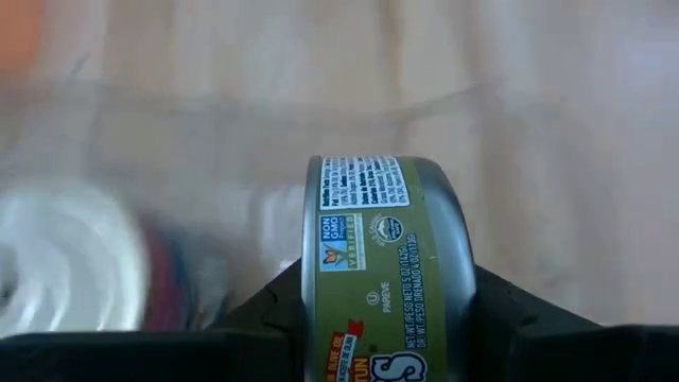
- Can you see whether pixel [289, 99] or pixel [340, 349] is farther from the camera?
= pixel [289, 99]
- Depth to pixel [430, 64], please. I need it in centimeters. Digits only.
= 22.3
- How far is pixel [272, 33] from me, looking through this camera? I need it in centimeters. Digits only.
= 23.3
